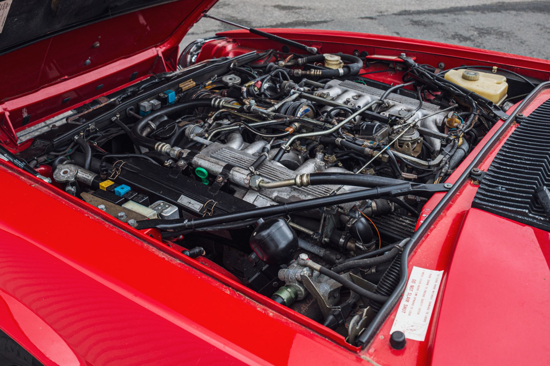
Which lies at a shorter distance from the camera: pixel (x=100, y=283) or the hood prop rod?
Pixel (x=100, y=283)
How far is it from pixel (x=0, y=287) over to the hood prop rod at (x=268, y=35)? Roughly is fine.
Roughly 5 ft
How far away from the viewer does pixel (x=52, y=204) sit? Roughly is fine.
Roughly 5 ft
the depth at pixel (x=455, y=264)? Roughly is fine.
Roughly 4 ft
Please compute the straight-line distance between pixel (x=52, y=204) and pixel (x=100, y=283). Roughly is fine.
Roughly 1 ft
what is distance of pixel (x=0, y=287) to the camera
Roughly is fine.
Roughly 5 ft
